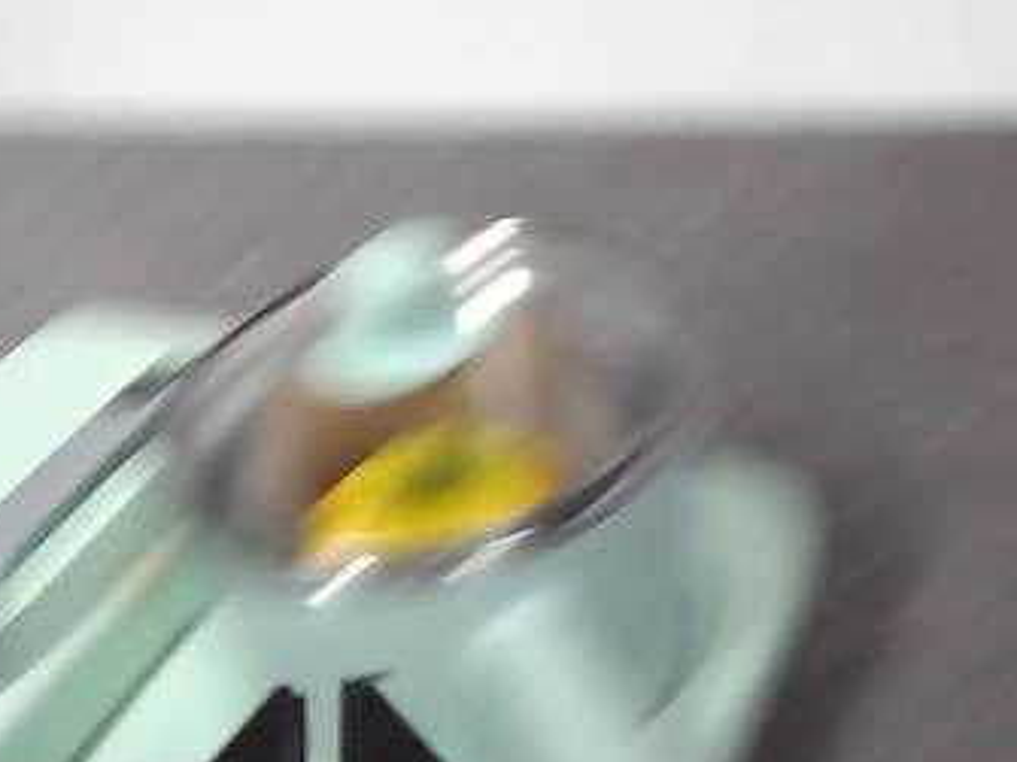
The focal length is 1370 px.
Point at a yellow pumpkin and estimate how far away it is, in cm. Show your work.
Pixel: (429, 481)
Opposite edges: (302, 538), (552, 444)
Apparent size = sqrt((552 - 302)^2 + (538 - 444)^2) = 267 px
True size: about 8.5 cm
Depth = focal length * true size / apparent size = 1370 * 8.5 / 267 = 43.6 cm
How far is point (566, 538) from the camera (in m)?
0.349
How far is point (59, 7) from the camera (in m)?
1.041
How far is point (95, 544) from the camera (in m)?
0.455
